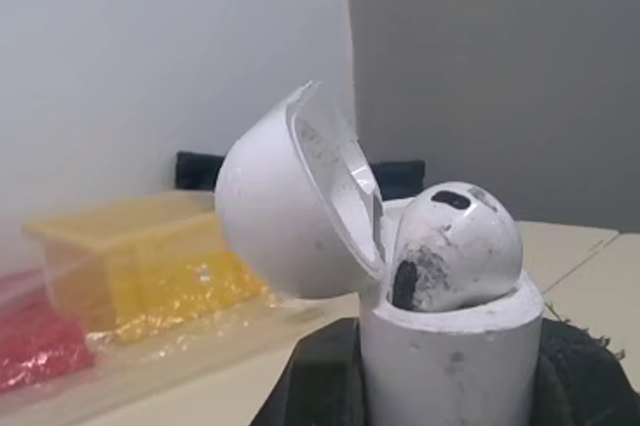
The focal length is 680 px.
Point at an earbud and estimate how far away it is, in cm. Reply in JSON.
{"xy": [459, 245], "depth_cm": 7.1}
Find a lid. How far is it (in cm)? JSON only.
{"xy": [300, 208], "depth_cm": 6.8}
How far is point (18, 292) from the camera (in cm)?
47.7
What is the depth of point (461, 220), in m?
0.071
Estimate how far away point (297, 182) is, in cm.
6.8
